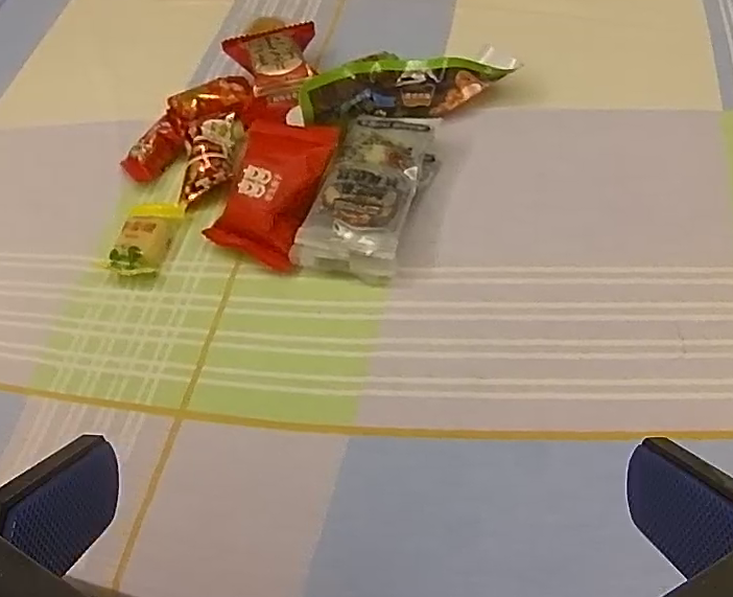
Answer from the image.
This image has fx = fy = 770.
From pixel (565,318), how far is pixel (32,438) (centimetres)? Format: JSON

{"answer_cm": 22.8}

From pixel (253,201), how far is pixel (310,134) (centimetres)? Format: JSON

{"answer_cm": 4.2}

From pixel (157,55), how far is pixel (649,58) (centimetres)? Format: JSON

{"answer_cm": 29.6}

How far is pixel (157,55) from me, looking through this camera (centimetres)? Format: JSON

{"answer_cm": 46.4}

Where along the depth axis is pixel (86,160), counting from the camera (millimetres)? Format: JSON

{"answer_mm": 415}

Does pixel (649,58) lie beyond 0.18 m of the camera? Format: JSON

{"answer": true}

